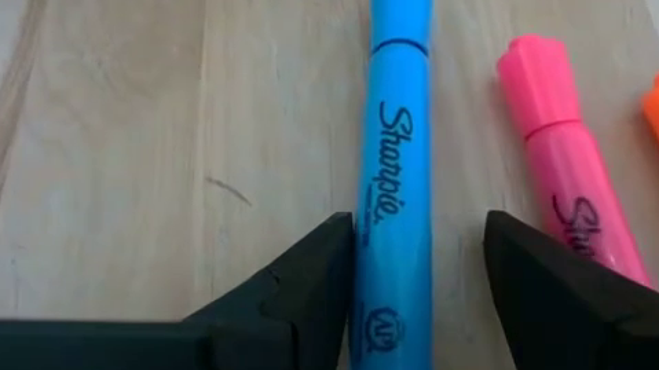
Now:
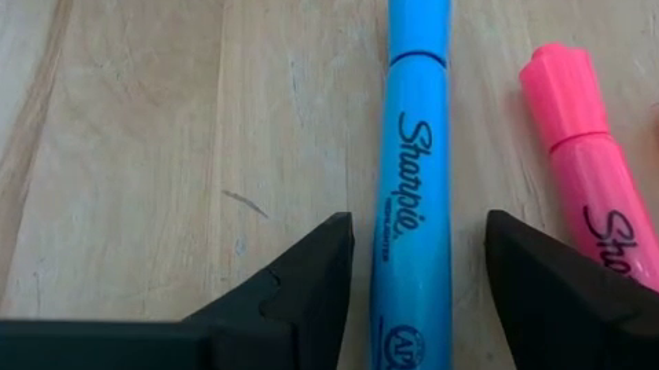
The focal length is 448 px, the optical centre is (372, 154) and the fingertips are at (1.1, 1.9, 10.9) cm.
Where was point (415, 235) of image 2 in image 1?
[395, 220]
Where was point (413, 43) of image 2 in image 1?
[396, 31]
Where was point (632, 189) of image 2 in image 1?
[603, 176]
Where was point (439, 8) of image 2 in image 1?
out of view
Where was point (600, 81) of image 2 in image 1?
[575, 71]
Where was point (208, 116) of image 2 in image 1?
[191, 103]
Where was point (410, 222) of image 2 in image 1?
[390, 206]
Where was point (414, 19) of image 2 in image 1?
[397, 8]
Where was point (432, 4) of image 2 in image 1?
out of view
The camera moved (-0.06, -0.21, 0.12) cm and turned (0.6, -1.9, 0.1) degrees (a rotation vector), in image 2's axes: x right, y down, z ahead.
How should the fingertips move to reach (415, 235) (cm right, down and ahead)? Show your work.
Match in image 1: (395, 220)
Lens distortion: small
Without the rotation = (395, 220) rotated by (-0.6, 1.9, -0.1) degrees = (410, 225)
Parallax in y = 225 - 235 = -10 px
Pixels from centre = 225 - 154 = 71 px
Depth = (focal length × move down - pixels from centre × move ahead) / parallax = (448 × (-0.21) - 71 × 0.12) / (-10) = (-94.08 - 8.52) / (-10) = -102.6 / (-10) = 10.3 cm
Right of the camera = (x - centre x) × depth / focal length = (415 - 372) × 10.3 / 448 = 1.0 cm
Down from the camera = (y - centre y) × depth / focal length = (235 - 154) × 10.3 / 448 = 1.9 cm
From the fingertips = (right, down, depth) - fingertips = (1.0, 1.9, 10.3) - (1.1, 1.9, 10.9) = (-0.1, 0.0, -0.6) cm
Between the fingers? yes
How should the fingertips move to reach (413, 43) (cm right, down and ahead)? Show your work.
Match in image 1: (396, 31)
Lens distortion: small
Without the rotation = (396, 31) rotated by (-0.6, 1.9, -0.1) degrees = (411, 36)
Parallax in y = 36 - 43 = -7 px, too small to triangulate
Depth by eye ≈ 12.2 cm
Right of the camera = (x - centre x) × depth / focal length = (413 - 372) × 12.2 / 448 = 1.1 cm
Down from the camera = (y - centre y) × depth / focal length = (43 - 154) × 12.2 / 448 = -3.0 cm
From the fingertips = (right, down, depth) - fingertips = (1.1, -3.0, 12.2) - (1.1, 1.9, 10.9) = (0.0, -4.9, 1.3) cm
Between the fingers? no
